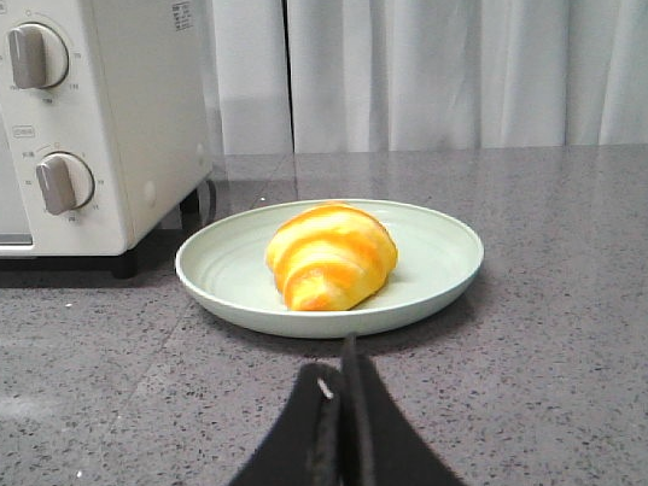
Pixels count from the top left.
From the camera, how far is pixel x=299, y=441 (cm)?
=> Roughly 8.3 cm.
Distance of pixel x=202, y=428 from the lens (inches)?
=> Pixel x=202, y=428 sits about 10.4 in away.
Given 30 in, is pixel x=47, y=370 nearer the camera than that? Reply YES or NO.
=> YES
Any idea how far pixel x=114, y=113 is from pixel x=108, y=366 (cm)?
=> Around 15.5 cm, point to point.
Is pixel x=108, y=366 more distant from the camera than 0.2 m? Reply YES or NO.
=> YES
